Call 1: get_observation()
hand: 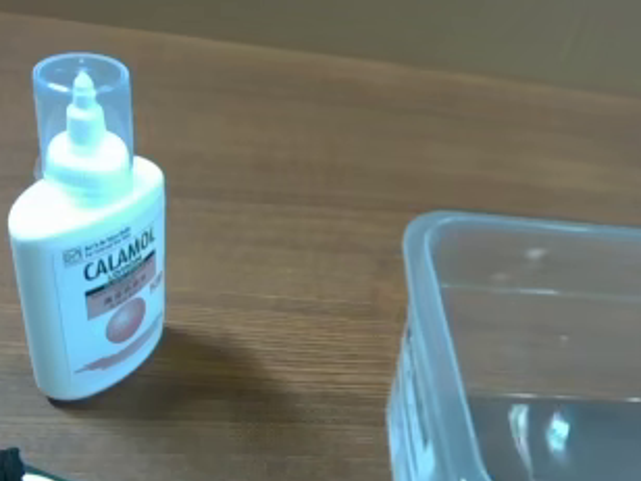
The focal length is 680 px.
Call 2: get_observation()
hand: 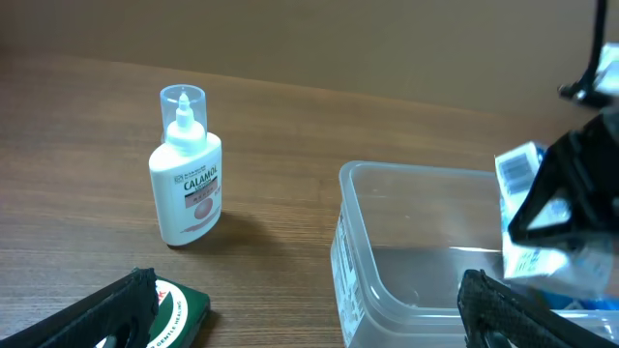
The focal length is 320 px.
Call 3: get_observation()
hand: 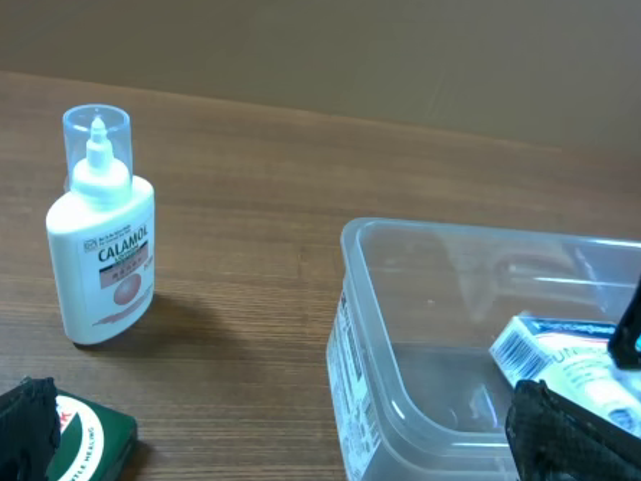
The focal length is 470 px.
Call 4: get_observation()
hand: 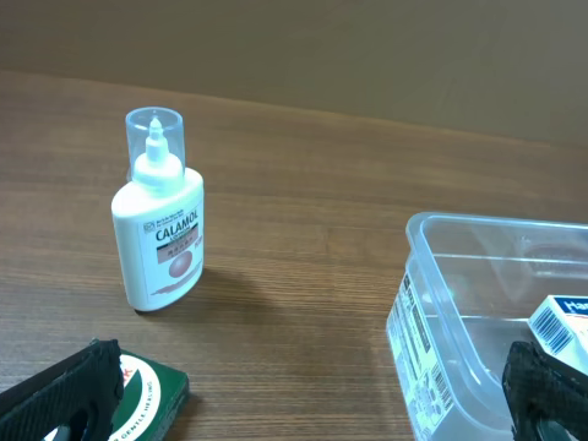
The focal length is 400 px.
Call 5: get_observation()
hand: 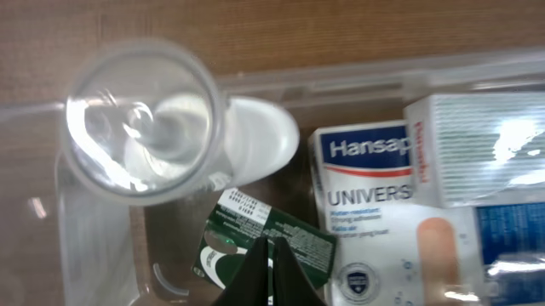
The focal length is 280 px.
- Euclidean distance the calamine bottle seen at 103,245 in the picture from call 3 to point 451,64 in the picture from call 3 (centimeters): 49.5
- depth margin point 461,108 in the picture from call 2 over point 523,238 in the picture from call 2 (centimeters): 42.4
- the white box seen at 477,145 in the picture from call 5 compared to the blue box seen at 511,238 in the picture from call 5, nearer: white box
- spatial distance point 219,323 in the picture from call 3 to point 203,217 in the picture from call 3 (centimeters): 11.5
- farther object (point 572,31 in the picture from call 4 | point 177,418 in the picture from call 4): point 572,31 in the picture from call 4
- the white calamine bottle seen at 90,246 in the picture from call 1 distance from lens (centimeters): 23.8
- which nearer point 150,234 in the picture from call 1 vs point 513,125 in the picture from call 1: point 150,234 in the picture from call 1
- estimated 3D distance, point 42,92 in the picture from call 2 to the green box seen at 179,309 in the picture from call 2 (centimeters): 42.5
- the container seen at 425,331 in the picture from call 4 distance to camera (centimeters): 21.4
